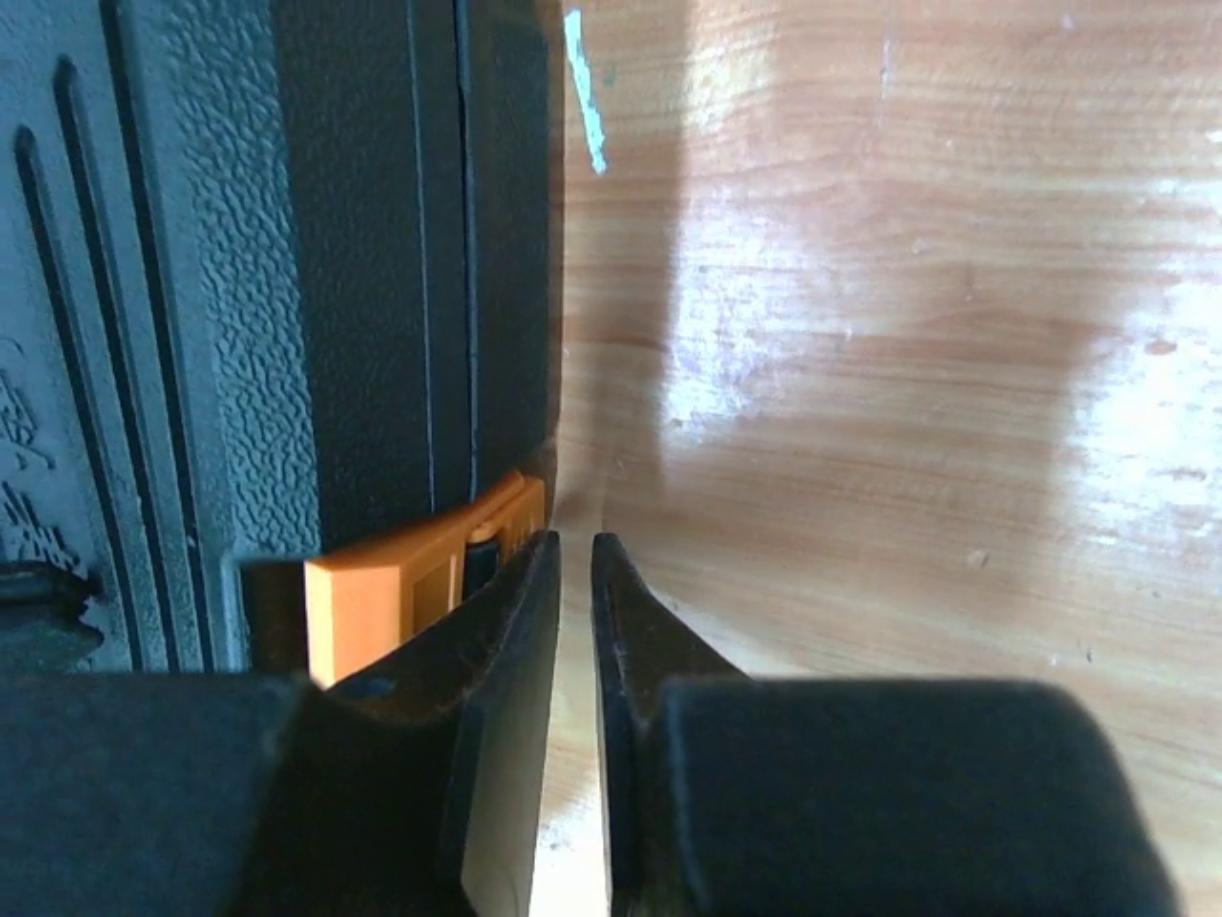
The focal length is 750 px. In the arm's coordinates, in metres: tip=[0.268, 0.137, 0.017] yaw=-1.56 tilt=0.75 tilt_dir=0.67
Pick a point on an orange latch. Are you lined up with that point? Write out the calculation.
Orange latch: at (375, 593)
Where the gripper would land, going straight down: (586, 542)
Offset right in the image: about -0.004 m
Offset up in the image: about 0.012 m (measured parallel to the ground, though from here the point appears below the landing spot)
Image right, in the arm's axes = (cos(yaw), sin(yaw)) = (cos(-1.56), sin(-1.56)) = (0.011, -1.000)
Image up, in the arm's axes = (-sin(yaw), cos(yaw)) = (1.000, 0.011)
Move = offset right * image right + offset up * image up = -0.004 * (0.011, -1.000) + 0.012 * (1.000, 0.011) = (0.012, 0.004) m
New position = tip + move = (0.268, 0.137) + (0.012, 0.004) = (0.280, 0.141) m
Distance to move = sqrt(0.012^2 + 0.004^2) = 0.013 m
Lined up (within 0.02 m)? 0.013 < 0.02, so yes
